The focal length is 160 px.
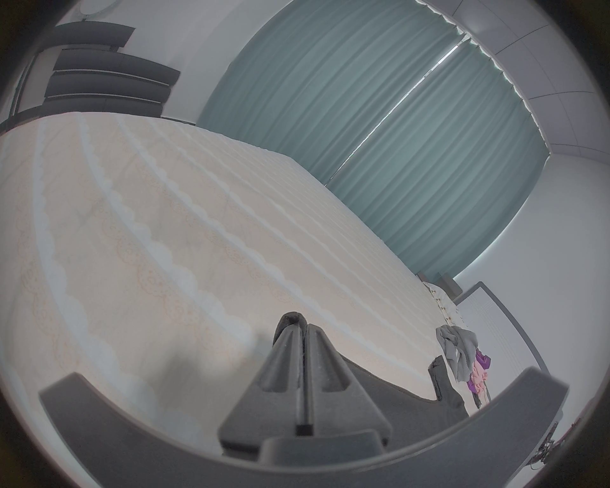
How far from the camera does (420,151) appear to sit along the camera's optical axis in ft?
3.71

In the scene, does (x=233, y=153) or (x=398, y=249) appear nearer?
(x=233, y=153)

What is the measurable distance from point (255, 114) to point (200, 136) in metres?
1.47

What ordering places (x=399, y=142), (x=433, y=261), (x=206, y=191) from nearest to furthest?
(x=206, y=191), (x=399, y=142), (x=433, y=261)

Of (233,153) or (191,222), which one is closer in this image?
(191,222)

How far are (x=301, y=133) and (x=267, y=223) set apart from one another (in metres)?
1.47

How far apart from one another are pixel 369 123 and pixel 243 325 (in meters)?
1.65

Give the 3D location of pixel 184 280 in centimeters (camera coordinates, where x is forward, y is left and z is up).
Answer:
(11.2, 9.5, -2.8)

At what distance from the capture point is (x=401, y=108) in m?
1.03

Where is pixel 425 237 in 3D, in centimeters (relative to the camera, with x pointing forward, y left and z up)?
(139.7, -118.5, 6.9)

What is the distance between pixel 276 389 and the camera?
0.152ft

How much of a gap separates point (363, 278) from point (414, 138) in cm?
147.6

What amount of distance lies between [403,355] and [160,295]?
0.36 meters

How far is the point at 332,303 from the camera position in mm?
220

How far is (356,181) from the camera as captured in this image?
1359 millimetres

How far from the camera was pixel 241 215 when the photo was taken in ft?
0.73

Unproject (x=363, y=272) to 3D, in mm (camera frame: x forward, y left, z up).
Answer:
(390, -145, -69)

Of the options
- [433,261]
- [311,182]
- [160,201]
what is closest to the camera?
[160,201]

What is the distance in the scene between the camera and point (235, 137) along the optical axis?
1500 mm

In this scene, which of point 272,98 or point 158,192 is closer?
point 158,192

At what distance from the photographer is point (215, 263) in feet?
0.47

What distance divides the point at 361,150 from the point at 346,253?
1.26m

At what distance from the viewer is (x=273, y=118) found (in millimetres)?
1341
